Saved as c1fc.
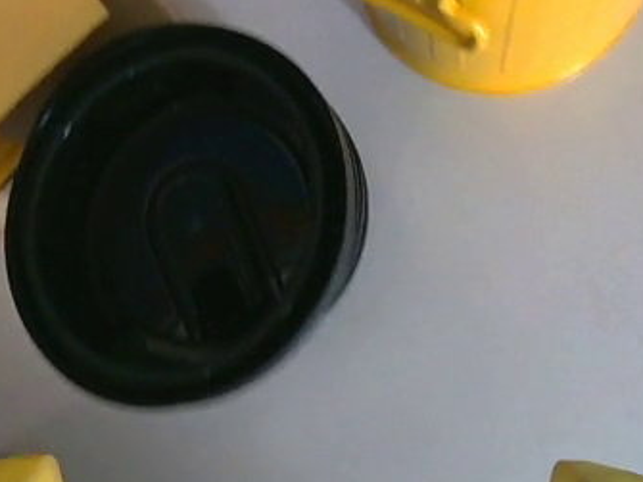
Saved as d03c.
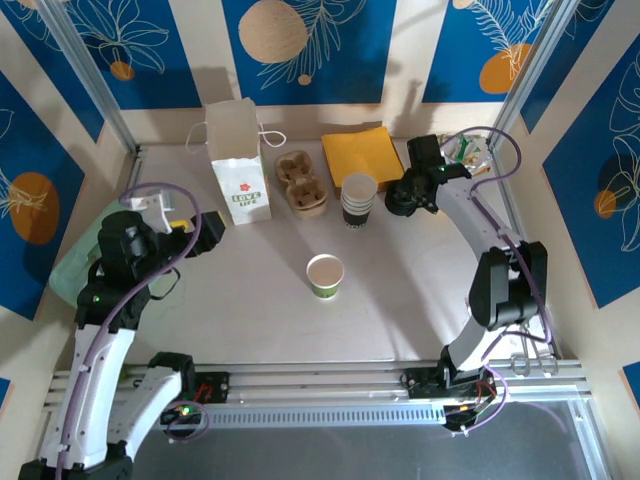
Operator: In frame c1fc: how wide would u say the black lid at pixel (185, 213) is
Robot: 89 mm
